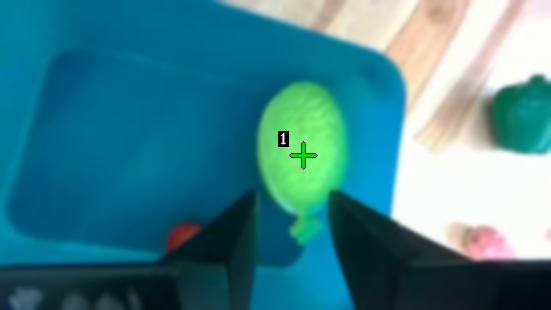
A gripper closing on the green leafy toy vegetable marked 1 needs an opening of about five centimetres.
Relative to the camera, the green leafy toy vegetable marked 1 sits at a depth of thirteen centimetres.
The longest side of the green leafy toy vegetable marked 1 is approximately nine centimetres.
